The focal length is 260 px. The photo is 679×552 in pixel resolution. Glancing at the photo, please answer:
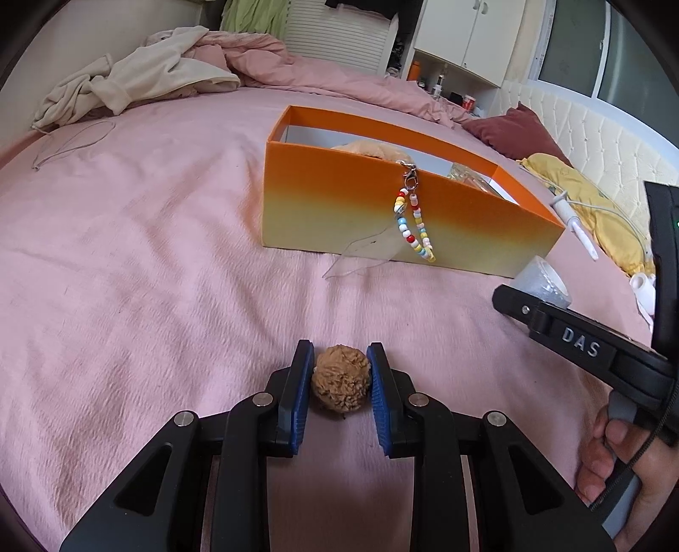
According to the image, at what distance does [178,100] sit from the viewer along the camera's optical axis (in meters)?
0.48

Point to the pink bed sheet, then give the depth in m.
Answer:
(149, 276), 0.114 m

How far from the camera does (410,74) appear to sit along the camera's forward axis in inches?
45.31

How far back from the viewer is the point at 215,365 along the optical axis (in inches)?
3.79

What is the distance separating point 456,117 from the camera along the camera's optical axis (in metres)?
1.01

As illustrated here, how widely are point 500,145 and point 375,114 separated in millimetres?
559

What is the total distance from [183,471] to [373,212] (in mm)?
141

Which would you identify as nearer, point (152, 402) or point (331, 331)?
point (152, 402)

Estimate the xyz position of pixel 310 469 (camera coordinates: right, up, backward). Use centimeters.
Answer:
(-1.0, -6.8, -7.8)

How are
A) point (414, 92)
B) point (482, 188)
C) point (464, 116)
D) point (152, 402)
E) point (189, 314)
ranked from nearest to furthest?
point (152, 402) < point (189, 314) < point (482, 188) < point (414, 92) < point (464, 116)

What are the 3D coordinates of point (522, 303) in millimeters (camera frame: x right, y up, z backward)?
(114, -12, -131)

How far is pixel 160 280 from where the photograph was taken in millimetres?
115

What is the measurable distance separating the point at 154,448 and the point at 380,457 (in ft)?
0.26

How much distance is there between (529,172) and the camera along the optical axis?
2.169ft

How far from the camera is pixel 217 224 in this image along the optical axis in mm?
152

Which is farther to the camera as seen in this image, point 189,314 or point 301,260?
point 301,260

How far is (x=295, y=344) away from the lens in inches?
4.48

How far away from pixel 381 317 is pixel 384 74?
1.62m
